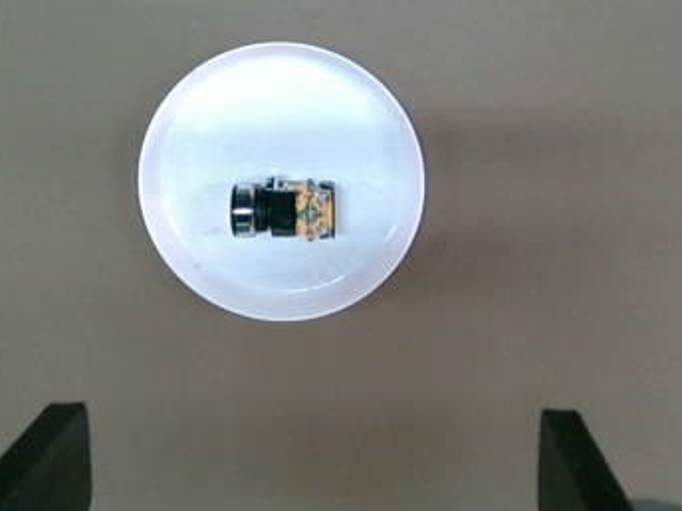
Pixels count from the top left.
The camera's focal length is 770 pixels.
Question: Check whether the end effector's approach axis comes within 5 cm of the white plate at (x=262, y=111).
A) No B) Yes
Answer: A) No

Question: What distance is the white plate from the camera at?
A) 50.3 cm B) 98.5 cm
Answer: A) 50.3 cm

